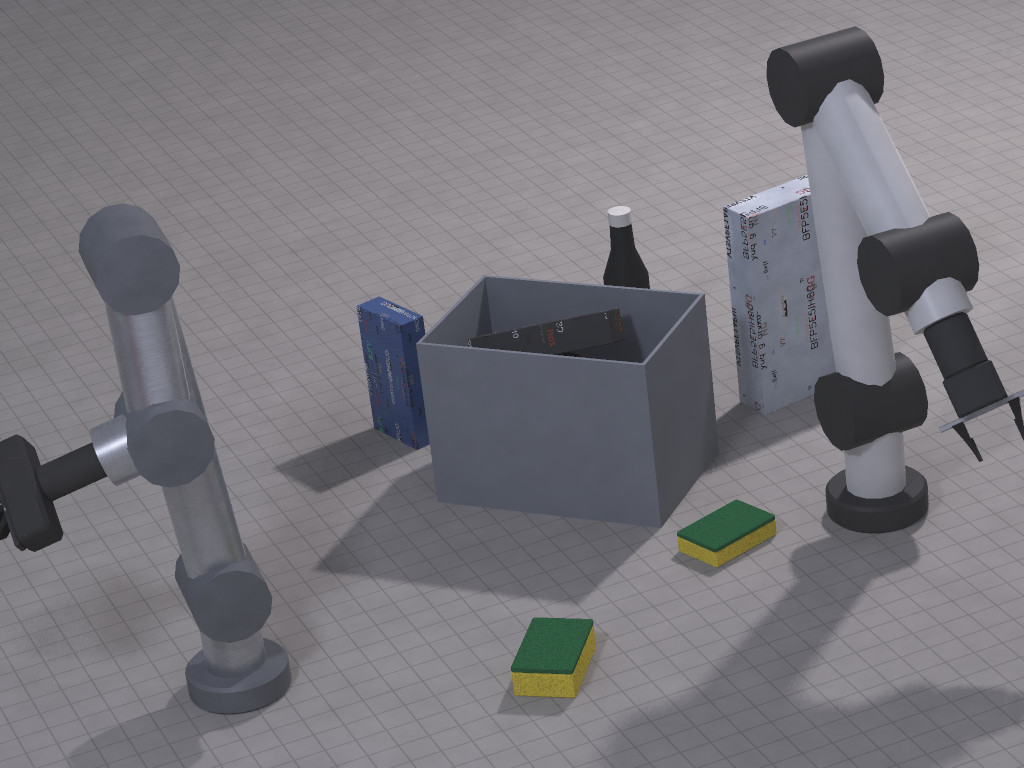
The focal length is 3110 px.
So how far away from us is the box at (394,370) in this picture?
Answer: Estimated at 3.97 m.
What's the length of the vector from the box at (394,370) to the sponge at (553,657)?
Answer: They're about 0.65 m apart.
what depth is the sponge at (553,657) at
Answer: The camera is 3.44 m from the sponge at (553,657).
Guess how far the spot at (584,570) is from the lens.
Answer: It's 3.68 m away.
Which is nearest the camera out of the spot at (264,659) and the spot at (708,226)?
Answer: The spot at (264,659), I think.
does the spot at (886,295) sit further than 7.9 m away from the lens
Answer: no
